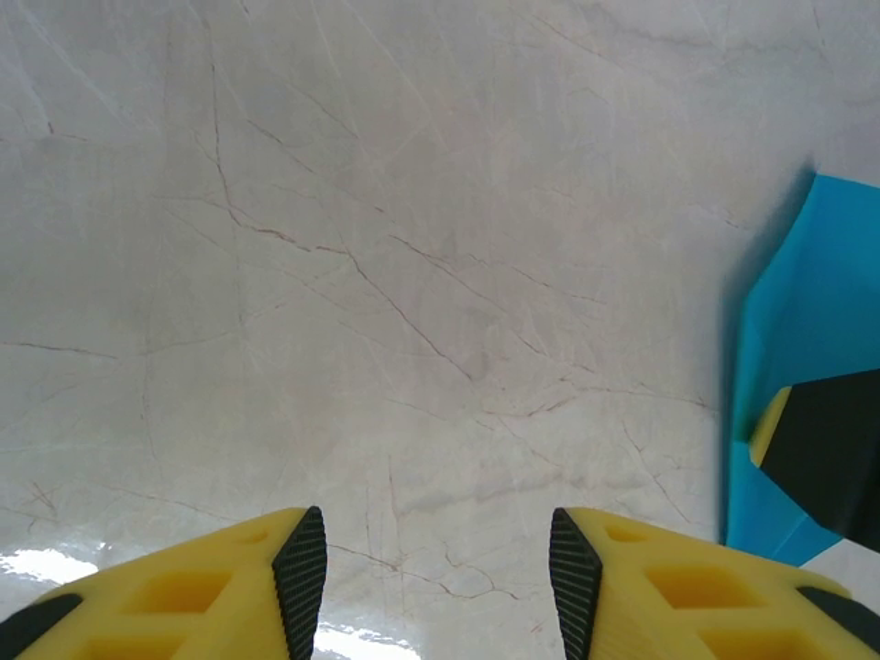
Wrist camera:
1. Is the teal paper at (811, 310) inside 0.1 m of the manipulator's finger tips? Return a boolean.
false
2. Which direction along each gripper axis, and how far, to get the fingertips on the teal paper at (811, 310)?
right by 0.174 m, down by 0.026 m, forward by 0.156 m
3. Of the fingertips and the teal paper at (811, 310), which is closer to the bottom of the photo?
the fingertips
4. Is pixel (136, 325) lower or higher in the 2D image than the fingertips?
higher
